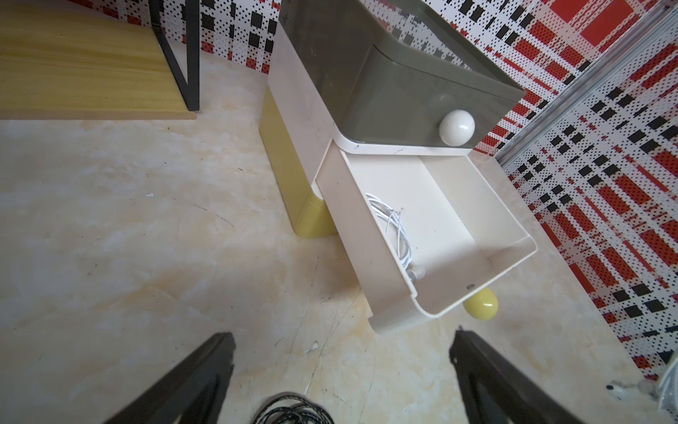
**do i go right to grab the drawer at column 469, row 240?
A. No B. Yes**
B

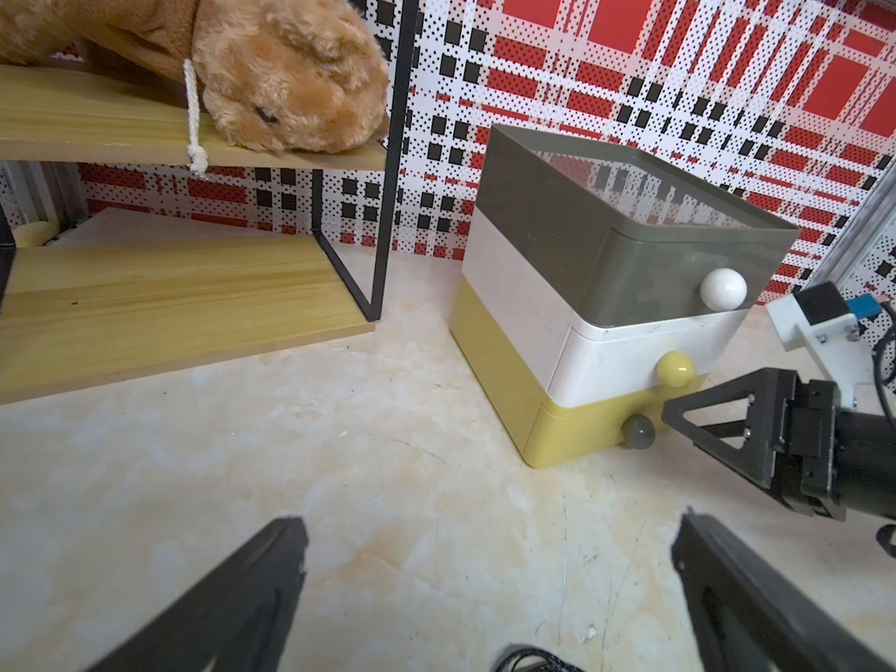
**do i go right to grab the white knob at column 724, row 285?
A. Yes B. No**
A

